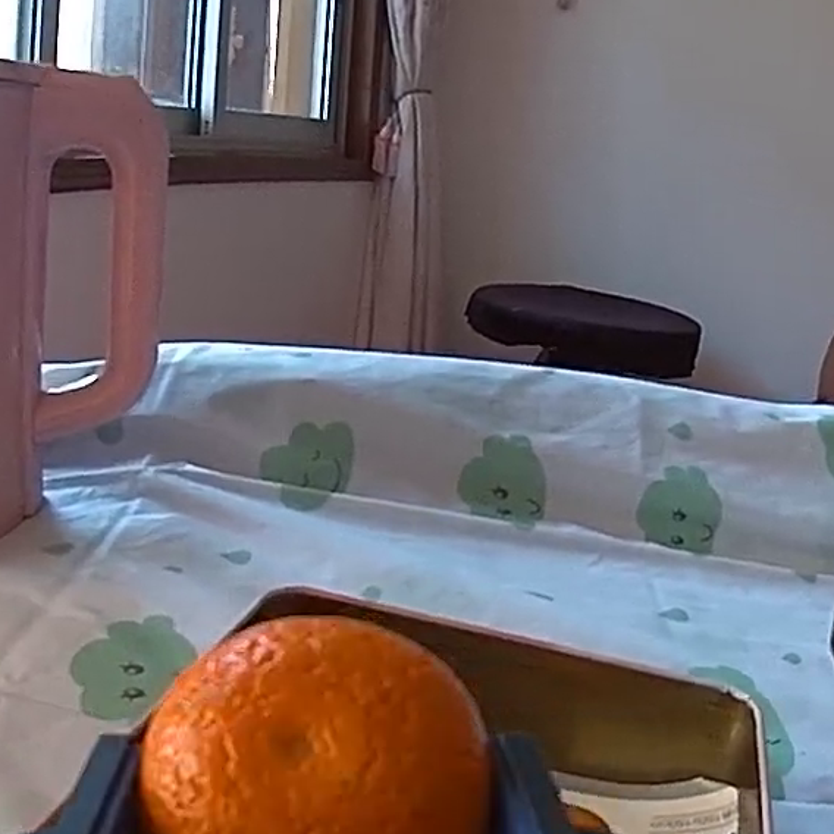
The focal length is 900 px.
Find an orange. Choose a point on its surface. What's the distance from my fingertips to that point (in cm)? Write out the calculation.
Where the fingertips would meet: at (312, 764), depth: about 13.1 cm
Orange: at (319, 800), depth: about 9.8 cm
Forward = object depth - fingertip depth = 9.8 - 13.1 = -3.3 cm
Right of the fingertips: about 0.1 cm
Down from the fingertips: about -0.4 cm
Straight-line distance = sqrt(forward^2 + right^2 + down^2) = sqrt((-3.3)^2 + 0.1^2 + (-0.4)^2) = 3.3 cm
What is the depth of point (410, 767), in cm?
10.1
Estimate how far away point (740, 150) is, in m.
2.126
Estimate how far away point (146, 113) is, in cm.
35.4
